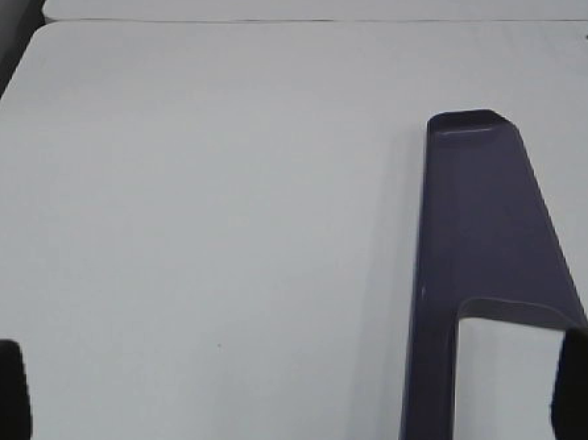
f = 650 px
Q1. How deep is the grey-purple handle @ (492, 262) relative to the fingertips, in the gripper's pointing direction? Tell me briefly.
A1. Estimated 12.8 in.

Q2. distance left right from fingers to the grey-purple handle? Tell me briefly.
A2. Estimate: 6.0 in right.

